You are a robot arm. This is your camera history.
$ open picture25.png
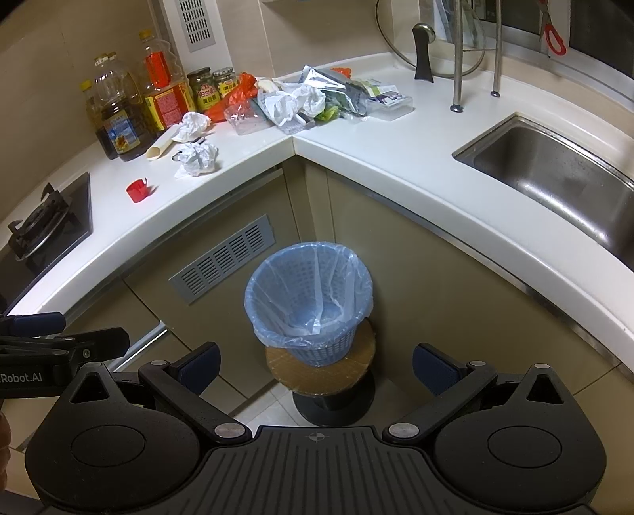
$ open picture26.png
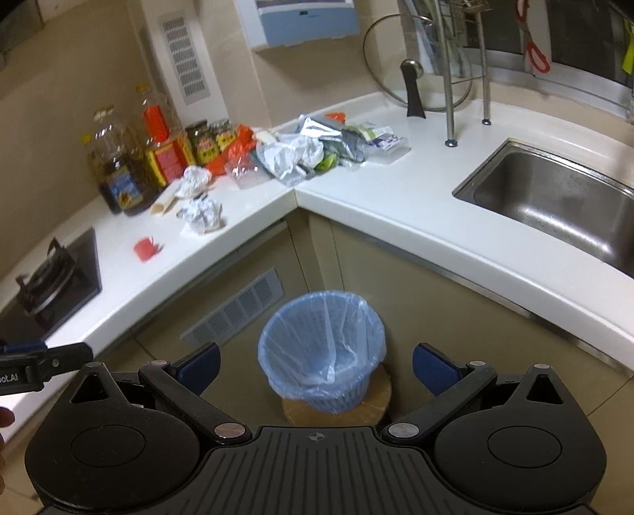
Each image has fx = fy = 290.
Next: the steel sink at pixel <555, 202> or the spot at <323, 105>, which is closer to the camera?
The steel sink at pixel <555, 202> is closer to the camera.

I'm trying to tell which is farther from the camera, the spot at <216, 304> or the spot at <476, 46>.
The spot at <476, 46> is the farther one.

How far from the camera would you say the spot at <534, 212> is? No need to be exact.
58 centimetres or so.

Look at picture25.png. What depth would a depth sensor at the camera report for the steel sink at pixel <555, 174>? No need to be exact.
Estimated at 50 centimetres.

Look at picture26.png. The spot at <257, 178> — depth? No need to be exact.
55 centimetres from the camera.

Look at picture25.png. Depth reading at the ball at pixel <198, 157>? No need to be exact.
I'd estimate 40 centimetres.

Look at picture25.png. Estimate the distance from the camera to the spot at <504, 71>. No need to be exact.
The depth is 52 centimetres.

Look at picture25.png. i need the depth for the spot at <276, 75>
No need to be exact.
Roughly 59 centimetres from the viewpoint.

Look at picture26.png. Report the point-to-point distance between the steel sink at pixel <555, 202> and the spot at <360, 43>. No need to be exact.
My estimate is 70 centimetres.

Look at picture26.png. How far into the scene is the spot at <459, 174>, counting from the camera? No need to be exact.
It's 44 centimetres away.

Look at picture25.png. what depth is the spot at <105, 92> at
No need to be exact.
Approximately 45 centimetres.

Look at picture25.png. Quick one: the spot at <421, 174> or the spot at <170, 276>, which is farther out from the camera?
The spot at <170, 276> is more distant.

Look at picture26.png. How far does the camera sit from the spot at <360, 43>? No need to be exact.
It's 68 centimetres away.

